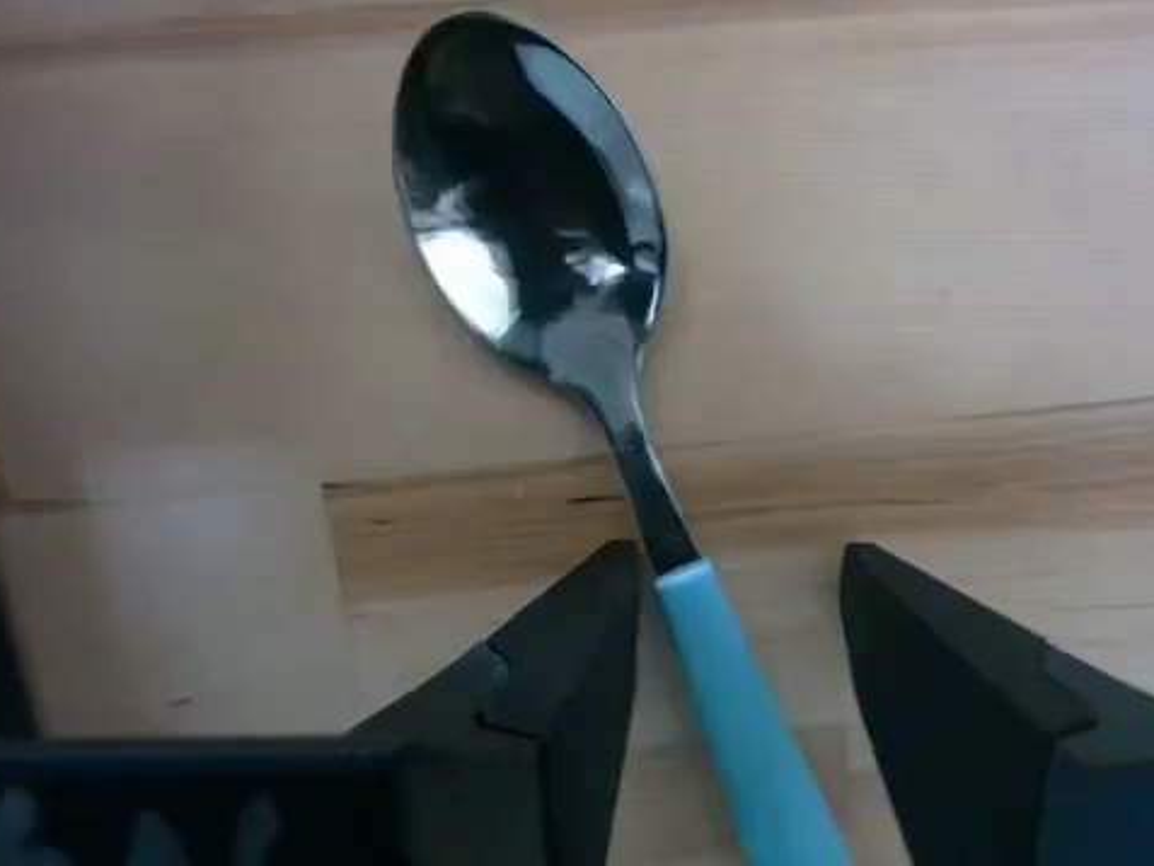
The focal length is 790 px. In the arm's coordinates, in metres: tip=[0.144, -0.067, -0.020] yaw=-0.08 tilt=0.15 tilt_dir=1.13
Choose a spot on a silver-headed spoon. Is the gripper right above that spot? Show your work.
Silver-headed spoon: at (535, 226)
Going straight down, the gripper lands at: (742, 574)
Gap right in the image ≈ -0.026 m
Gap up in the image ≈ 0.047 m
Image right, in the arm's axes = (cos(yaw), sin(yaw)) = (cos(-0.08), sin(-0.08)) = (0.997, -0.080)
Image up, in the arm's axes = (-sin(yaw), cos(yaw)) = (0.080, 0.997)
Move = gap right × image right + gap up × image up = -0.026 × (0.997, -0.080) + 0.047 × (0.080, 0.997) = (-0.022, 0.049) m
Target = tip + move = (0.144, -0.067) + (-0.022, 0.049) = (0.122, -0.018) m
Distance to move = √((-0.022)² + 0.049²) = 0.054 m
Lined up (within 0.02 m)? 0.054 ≥ 0.02, so no
